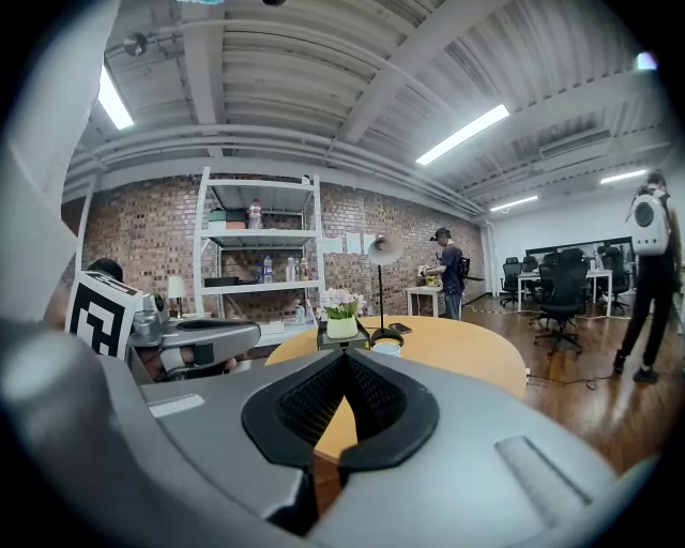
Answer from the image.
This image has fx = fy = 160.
Operator: Which one is deeper in the image, the surface at <265, 189> or the surface at <414, 230>?
(A) the surface at <414, 230>
(B) the surface at <265, 189>
Robot: (A)
Operator: Between the cup at pixel <385, 346> and the surface at <489, 319>, how far is it?
(A) 3.32 m
(B) 4.91 m
Robot: (A)
Operator: Is the cup at pixel <385, 346> in excess of 0.24 m from the lens?
(A) No
(B) Yes
Robot: (B)
Operator: The surface at <307, 207> — depth?
(A) 0.90 m
(B) 0.41 m
(C) 1.94 m
Robot: (C)
Operator: Is the surface at <489, 319> less than 1 m from the camera?
(A) No
(B) Yes
Robot: (A)
Operator: Which object has the greater depth, the surface at <347, 234> or the surface at <476, 297>?
(A) the surface at <347, 234>
(B) the surface at <476, 297>
Robot: (B)
Operator: 0.3 m — is the surface at <358, 324> closer than that to the camera?
(A) Yes
(B) No
Robot: (B)
